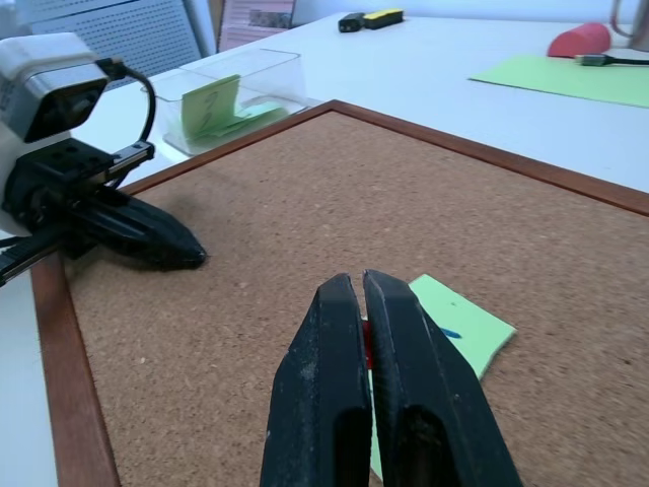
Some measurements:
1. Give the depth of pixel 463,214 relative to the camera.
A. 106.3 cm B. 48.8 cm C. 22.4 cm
C
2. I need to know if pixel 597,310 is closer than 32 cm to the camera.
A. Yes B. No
A
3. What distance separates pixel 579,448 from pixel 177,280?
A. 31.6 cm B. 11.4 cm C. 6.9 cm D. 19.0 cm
D
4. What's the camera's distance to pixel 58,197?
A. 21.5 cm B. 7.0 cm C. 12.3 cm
A
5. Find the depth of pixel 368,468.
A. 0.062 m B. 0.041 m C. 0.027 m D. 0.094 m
A
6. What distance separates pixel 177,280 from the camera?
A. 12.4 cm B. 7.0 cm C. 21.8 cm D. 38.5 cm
C
